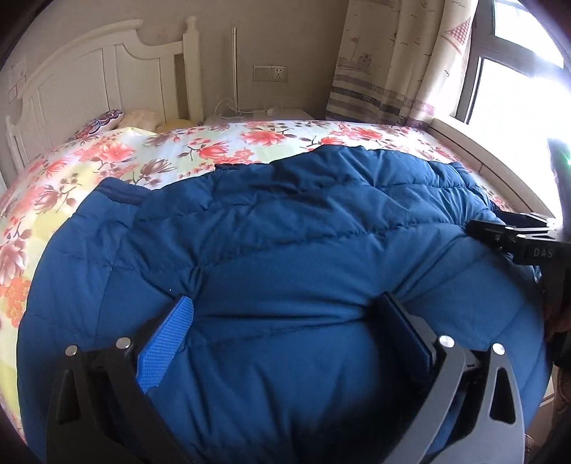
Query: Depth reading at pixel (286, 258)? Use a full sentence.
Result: The camera depth at pixel (286, 258) is 0.120 m.
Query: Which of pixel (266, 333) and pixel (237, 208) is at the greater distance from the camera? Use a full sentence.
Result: Between pixel (266, 333) and pixel (237, 208), the one lying at greater depth is pixel (237, 208).
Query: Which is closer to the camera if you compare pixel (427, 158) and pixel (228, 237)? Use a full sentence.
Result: From the camera's viewpoint, the closer of pixel (427, 158) and pixel (228, 237) is pixel (228, 237).
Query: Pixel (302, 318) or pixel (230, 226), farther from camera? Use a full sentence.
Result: Looking at pixel (302, 318) and pixel (230, 226), the one further back is pixel (230, 226).
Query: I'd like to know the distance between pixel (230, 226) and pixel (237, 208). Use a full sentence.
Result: Going straight from pixel (230, 226) to pixel (237, 208) covers 0.016 m.
